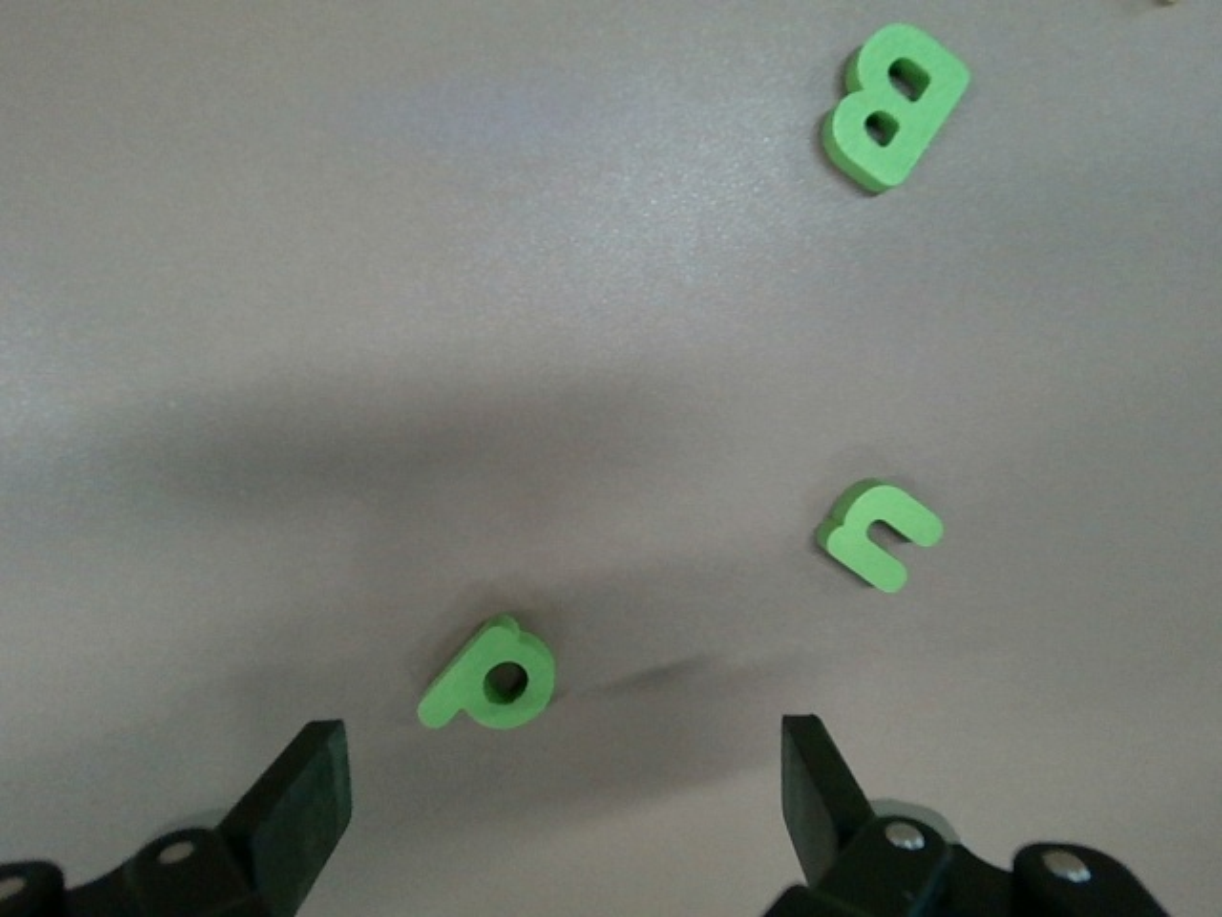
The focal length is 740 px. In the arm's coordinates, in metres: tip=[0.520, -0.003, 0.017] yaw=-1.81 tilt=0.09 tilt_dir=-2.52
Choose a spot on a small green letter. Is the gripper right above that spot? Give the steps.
Small green letter: at (881, 128)
Going straight down, the gripper lands at: (564, 680)
Gap right in the image: about 0.076 m
Gap up in the image: about 0.132 m
Image right, in the arm's axes = (cos(yaw), sin(yaw)) = (cos(-1.81), sin(-1.81)) = (-0.237, -0.972)
Image up, in the arm's axes = (-sin(yaw), cos(yaw)) = (0.972, -0.237)
Move = gap right * image right + gap up * image up = 0.076 * (-0.237, -0.972) + 0.132 * (0.972, -0.237) = (0.110, -0.105) m
New position = tip + move = (0.520, -0.003) + (0.110, -0.105) = (0.630, -0.108) m
Distance to move = sqrt(0.110^2 + (-0.105)^2) = 0.152 m
Lined up (within 0.02 m)? 0.152 >= 0.02, so no
